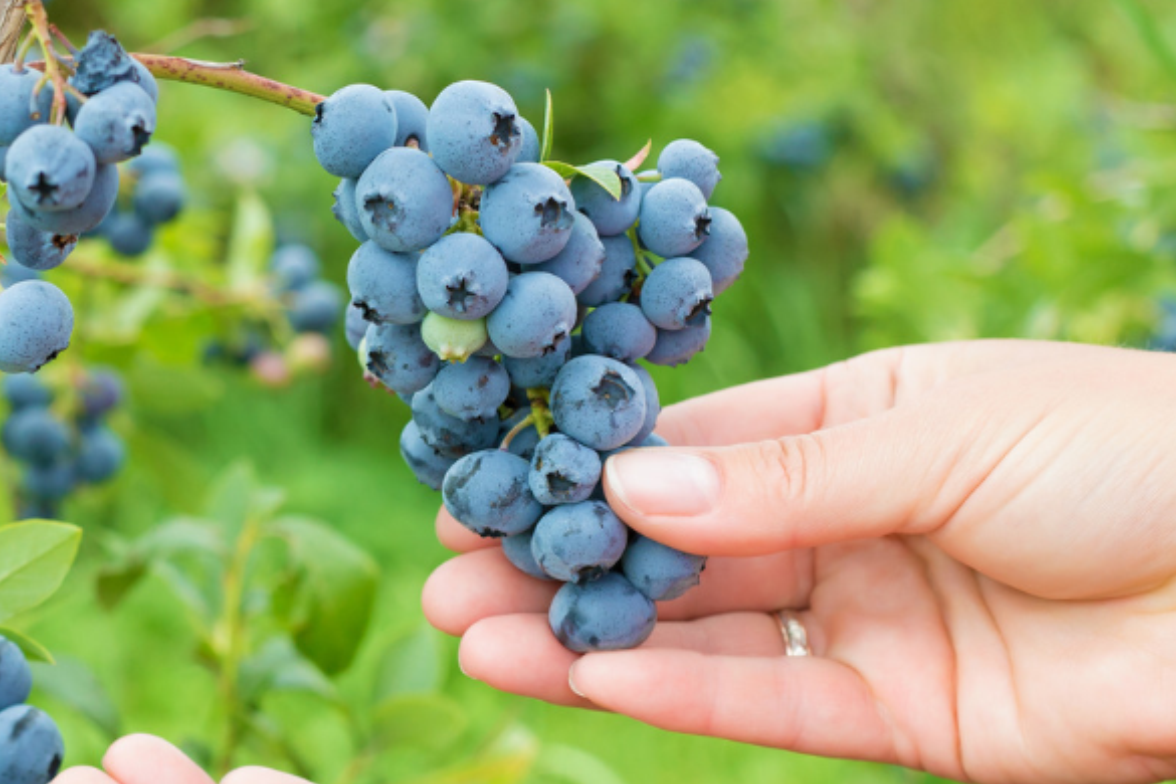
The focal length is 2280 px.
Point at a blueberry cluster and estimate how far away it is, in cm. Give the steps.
Location: (527, 326)
Endpoints: (447, 89), (640, 640)
Apparent size = sqrt((640 - 447)^2 + (640 - 89)^2) = 584 px
Actual size ≈ 10.6 cm
Distance = focal length * actual size / apparent size = 2280 * 10.6 / 584 = 41.4 cm
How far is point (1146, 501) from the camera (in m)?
0.472
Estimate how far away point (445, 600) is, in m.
0.497
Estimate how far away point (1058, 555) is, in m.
0.479
